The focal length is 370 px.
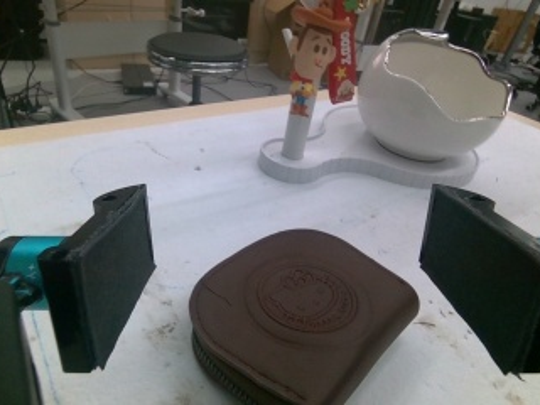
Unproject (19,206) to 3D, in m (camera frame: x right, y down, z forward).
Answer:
(-0.170, 0.003, 0.239)

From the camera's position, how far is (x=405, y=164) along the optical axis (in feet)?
1.157

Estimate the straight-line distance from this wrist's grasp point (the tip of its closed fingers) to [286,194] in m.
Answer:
0.191

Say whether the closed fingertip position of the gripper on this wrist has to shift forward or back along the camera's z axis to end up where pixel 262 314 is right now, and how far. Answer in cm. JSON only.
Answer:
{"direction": "forward", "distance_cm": 5.1}

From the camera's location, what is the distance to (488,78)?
1.212ft

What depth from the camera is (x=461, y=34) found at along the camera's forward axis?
3.522 meters

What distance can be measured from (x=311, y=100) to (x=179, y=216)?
14.2 centimetres

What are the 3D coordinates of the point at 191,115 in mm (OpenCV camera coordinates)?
(-89, -98, 409)

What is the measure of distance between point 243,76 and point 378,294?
2.581 m

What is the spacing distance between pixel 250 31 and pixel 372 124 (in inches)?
105.50

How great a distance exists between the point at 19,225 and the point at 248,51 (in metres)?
2.851

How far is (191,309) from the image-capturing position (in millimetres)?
165

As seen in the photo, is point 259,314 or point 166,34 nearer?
point 259,314

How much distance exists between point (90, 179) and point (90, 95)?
193.1cm

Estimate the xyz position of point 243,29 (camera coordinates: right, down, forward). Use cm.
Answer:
(-20.2, -131.1, 276.2)

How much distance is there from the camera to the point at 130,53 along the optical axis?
172.8 centimetres

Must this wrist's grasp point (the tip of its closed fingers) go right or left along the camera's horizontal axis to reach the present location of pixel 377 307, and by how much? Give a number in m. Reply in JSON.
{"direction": "right", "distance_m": 0.047}

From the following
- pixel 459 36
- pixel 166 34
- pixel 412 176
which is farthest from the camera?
pixel 459 36

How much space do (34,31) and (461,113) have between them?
250.5cm

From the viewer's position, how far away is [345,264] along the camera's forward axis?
203 millimetres

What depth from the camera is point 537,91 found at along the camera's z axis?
3276 millimetres

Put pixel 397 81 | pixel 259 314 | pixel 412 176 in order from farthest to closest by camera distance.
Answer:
pixel 412 176
pixel 397 81
pixel 259 314

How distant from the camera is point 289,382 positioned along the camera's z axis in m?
0.139

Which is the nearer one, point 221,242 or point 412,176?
point 221,242

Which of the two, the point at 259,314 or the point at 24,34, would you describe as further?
the point at 24,34

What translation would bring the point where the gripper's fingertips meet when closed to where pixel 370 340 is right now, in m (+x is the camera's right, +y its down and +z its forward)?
(0.040, 0.054, 0.051)

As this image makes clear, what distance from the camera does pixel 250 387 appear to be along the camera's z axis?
143 millimetres
